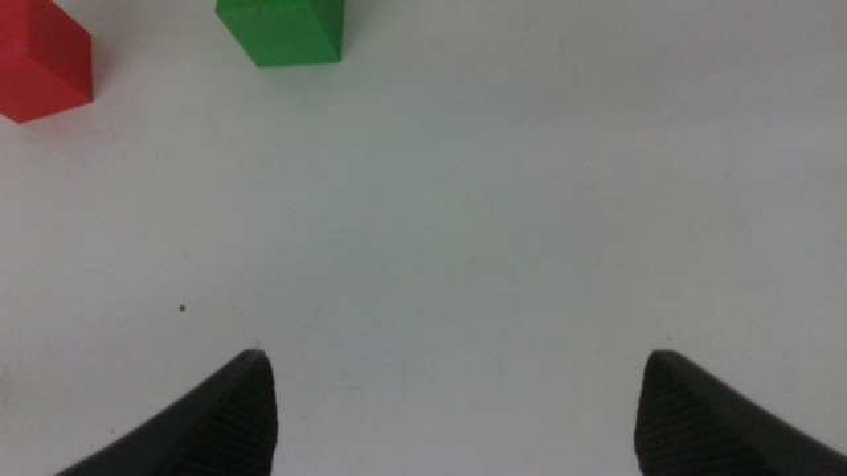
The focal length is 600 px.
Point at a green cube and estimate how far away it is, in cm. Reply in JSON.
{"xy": [281, 31], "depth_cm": 32.1}
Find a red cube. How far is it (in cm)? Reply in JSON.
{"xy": [43, 60], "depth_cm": 33.1}
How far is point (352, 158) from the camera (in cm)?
32.7
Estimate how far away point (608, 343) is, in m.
0.28
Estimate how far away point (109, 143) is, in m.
0.36
